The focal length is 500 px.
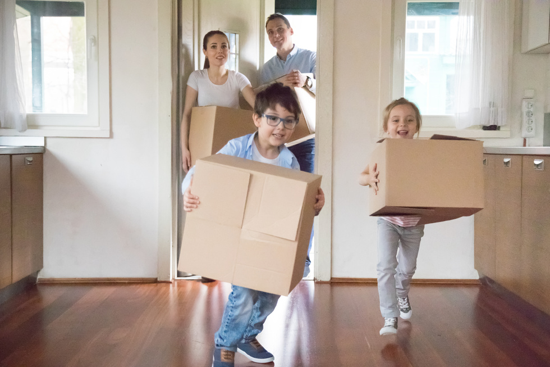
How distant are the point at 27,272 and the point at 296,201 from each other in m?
1.91

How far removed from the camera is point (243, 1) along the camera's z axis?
10.9ft

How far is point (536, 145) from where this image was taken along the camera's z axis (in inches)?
114

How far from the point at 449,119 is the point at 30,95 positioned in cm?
244

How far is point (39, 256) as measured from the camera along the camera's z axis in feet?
9.23

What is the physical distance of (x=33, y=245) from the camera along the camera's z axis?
2.75 meters

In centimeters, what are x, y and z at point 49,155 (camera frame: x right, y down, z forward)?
(-128, -16, 284)

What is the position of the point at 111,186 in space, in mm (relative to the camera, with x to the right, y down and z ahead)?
(-941, 19, 2873)

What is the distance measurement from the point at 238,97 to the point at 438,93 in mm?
1185

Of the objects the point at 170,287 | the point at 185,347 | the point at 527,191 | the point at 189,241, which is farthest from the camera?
the point at 170,287

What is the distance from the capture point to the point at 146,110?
2.86 m

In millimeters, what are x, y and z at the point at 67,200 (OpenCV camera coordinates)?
(-1192, 97, 2863)

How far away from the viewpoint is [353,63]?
287cm

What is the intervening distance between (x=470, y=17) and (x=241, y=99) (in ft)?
4.61

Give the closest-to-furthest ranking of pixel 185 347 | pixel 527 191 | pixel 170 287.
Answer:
pixel 185 347, pixel 527 191, pixel 170 287

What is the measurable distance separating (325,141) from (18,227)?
1704 mm

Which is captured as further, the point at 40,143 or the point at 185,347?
the point at 40,143

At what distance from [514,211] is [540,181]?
0.28 meters

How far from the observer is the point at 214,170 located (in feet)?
4.76

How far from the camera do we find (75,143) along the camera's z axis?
2848 millimetres

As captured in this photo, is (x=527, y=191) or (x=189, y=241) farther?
(x=527, y=191)

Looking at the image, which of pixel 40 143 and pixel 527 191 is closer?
pixel 527 191

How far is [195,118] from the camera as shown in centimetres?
281
